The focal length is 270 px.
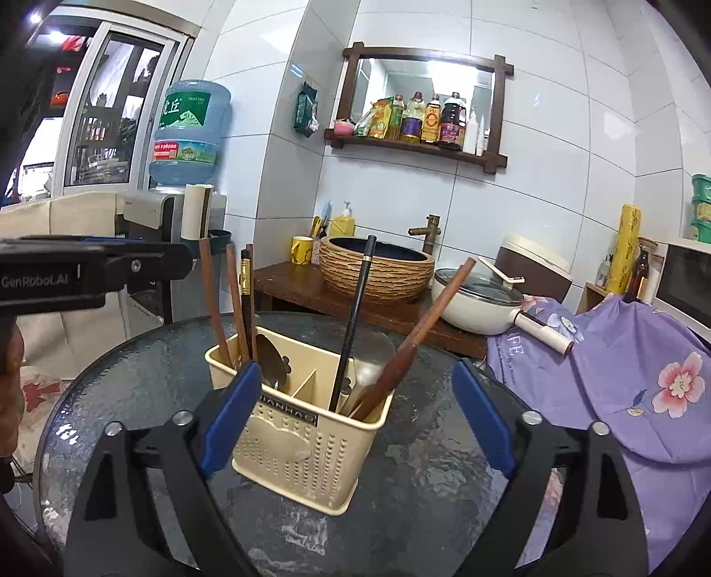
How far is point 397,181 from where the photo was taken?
107.6 centimetres

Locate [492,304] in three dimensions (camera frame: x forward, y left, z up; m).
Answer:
(0.630, -0.344, -0.045)

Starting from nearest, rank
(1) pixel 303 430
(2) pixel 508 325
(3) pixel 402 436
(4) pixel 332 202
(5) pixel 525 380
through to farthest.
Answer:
(1) pixel 303 430, (3) pixel 402 436, (5) pixel 525 380, (2) pixel 508 325, (4) pixel 332 202

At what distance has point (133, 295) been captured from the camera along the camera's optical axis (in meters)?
0.829

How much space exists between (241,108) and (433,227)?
0.863 metres

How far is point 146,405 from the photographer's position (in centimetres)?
26.8

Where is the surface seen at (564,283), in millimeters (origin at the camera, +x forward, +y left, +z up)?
(734, -710, 9)

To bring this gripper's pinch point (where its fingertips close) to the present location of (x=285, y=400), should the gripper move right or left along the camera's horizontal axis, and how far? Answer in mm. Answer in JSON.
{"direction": "left", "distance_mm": 48}

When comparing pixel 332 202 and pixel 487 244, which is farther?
pixel 332 202

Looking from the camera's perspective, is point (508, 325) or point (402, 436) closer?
point (402, 436)

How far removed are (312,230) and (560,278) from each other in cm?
101.4

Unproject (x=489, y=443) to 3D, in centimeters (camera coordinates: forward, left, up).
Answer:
(7.7, -4.7, -5.6)

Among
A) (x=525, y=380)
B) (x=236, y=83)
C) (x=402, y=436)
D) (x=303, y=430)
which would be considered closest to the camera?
(x=303, y=430)

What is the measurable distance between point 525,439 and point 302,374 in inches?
8.09

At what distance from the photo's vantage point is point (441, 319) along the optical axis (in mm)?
771

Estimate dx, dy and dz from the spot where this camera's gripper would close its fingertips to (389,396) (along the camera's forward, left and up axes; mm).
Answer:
(56, -24, -42)

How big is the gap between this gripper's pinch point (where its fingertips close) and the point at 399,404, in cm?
31.7

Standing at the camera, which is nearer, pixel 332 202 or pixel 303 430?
pixel 303 430

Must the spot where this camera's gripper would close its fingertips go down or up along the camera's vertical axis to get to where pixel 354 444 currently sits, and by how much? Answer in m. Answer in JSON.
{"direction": "down", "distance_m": 0.069}

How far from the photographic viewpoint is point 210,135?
0.736 m

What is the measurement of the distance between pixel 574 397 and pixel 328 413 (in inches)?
25.12

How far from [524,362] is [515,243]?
0.410 meters

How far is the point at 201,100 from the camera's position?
0.635 meters

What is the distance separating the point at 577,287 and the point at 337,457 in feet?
4.002

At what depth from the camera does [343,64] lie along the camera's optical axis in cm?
99.6

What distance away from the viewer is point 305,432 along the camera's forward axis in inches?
6.78

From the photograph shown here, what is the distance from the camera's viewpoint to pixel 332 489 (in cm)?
19.2
